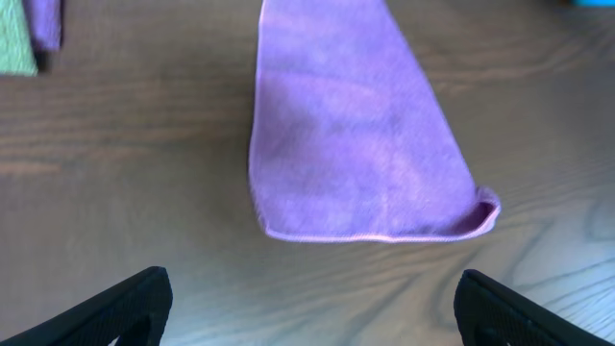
**Question:** Lateral offset direction of the lime-green cloth near [17, 63] relative to the TCP: left or right?
**Answer:** Left, as far as I can tell.

**Question:** How far would my fingertips travel in a straight line to get to the lilac cloth near [361, 178]? Round it.
**Answer:** The fingertips are 9 inches from the lilac cloth near [361, 178].

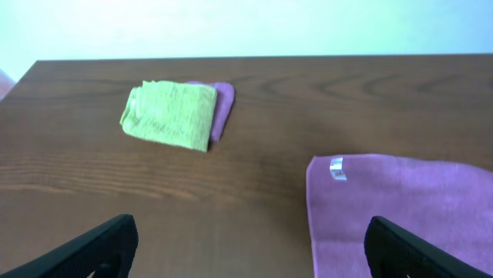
**Question:** Lateral offset direction of the lilac cloth near [432, 195] relative to the TCP: left or right?
**Answer:** Right, as far as I can tell.

**Question:** How far would my fingertips travel in a straight line to get to the lime-green cloth near [168, 113]? Round it.
**Answer:** The fingertips are 14 inches from the lime-green cloth near [168, 113].

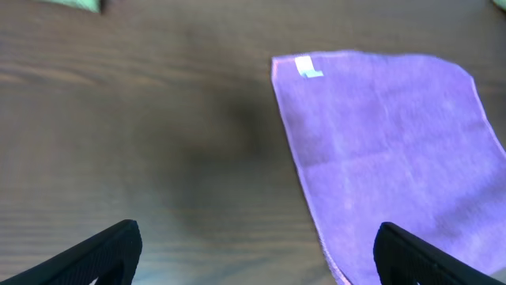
**Question:** Lateral offset direction of the lilac cloth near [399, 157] relative to the TCP: left or right?
**Answer:** Right, as far as I can tell.

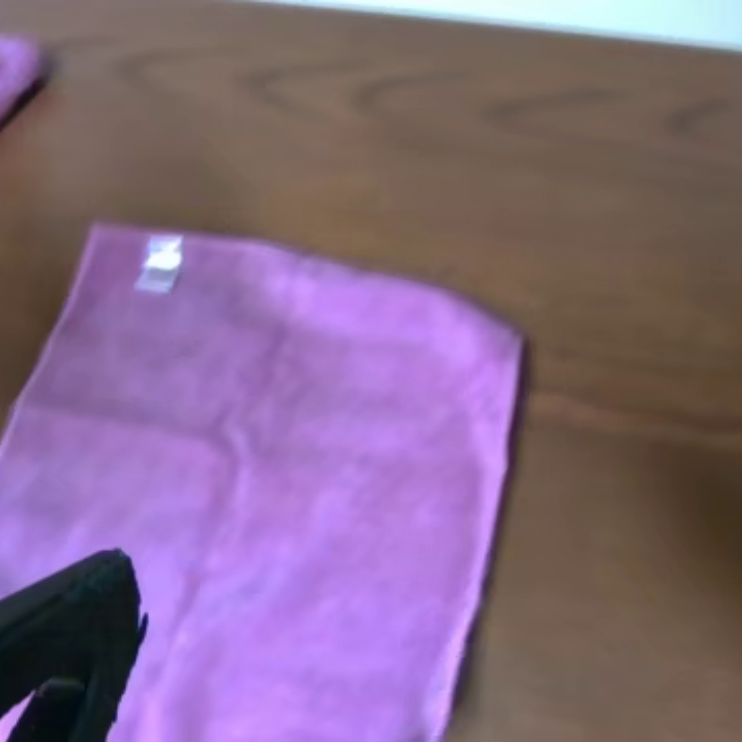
**Question:** Lateral offset direction of the lilac cloth near [254, 435] relative to the TCP: left or right?
**Answer:** Left, as far as I can tell.

